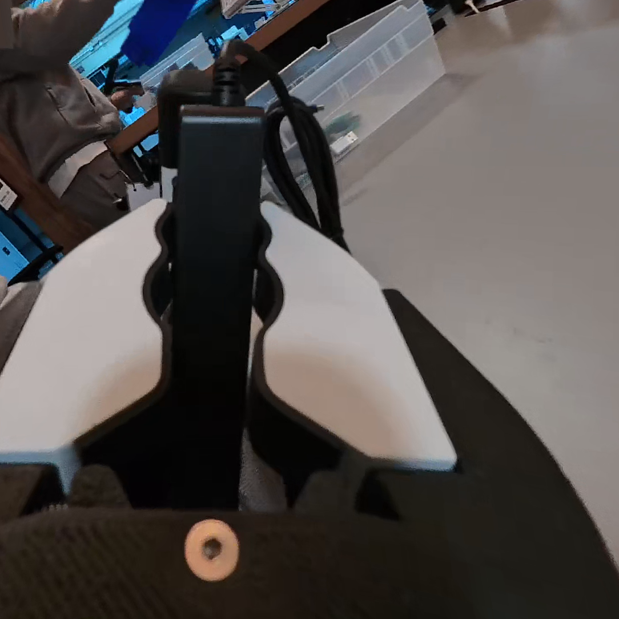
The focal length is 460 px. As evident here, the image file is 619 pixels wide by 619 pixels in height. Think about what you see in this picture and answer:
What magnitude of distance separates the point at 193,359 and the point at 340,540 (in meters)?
0.073

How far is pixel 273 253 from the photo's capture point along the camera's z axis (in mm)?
106

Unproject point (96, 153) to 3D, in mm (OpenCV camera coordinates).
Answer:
(-560, -411, 1070)

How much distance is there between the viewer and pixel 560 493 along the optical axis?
0.242 feet

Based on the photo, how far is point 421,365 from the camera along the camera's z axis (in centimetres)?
8.7

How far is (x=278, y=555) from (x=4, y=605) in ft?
0.093

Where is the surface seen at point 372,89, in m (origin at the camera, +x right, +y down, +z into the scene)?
(0.069, -0.260, 0.525)

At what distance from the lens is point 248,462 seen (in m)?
0.260

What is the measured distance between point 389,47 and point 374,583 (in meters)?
0.571

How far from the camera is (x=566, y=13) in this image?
507 millimetres

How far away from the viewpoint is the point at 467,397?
0.273 feet

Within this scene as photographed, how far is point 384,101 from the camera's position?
1.772ft

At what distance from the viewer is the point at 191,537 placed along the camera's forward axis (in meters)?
0.055

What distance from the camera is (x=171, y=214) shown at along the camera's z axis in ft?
0.371

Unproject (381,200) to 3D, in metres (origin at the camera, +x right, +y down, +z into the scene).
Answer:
(0.057, -0.100, 0.411)

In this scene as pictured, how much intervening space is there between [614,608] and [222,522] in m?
0.043
